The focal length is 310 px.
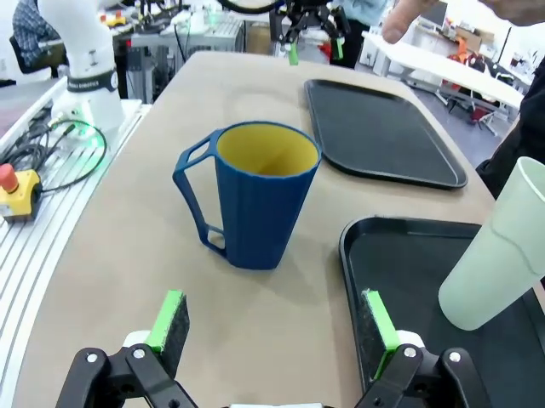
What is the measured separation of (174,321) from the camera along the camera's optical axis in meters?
0.116

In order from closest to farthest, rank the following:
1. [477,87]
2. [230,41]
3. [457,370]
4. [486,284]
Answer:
[457,370]
[486,284]
[477,87]
[230,41]

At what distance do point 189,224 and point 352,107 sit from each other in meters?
0.428

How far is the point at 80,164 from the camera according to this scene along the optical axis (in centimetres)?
56.9

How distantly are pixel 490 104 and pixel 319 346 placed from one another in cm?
375.1

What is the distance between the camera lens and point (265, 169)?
269 mm

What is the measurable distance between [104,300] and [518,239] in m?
0.337

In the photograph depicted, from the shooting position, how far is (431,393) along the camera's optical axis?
8.1 centimetres

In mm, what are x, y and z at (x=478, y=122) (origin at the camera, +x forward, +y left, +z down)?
(3230, -2638, -1154)

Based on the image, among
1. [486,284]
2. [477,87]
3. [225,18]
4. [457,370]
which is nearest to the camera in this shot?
[457,370]

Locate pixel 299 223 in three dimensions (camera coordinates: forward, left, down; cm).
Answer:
(33.3, -2.8, 1.2)

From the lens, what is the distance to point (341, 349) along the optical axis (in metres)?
0.233

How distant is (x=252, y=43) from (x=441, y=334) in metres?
3.083

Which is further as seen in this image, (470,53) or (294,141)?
(470,53)

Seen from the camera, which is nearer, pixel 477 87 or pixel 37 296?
pixel 37 296

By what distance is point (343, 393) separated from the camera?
20.6 cm

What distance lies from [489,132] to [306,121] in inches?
150.54

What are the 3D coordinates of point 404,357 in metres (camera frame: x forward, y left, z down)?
(0.083, -0.041, 0.046)

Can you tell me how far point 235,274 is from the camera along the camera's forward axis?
27.4cm

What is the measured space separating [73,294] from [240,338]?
0.156m

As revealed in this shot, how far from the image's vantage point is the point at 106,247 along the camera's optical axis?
0.888 ft

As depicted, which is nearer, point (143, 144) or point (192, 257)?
point (192, 257)

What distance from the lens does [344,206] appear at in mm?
364
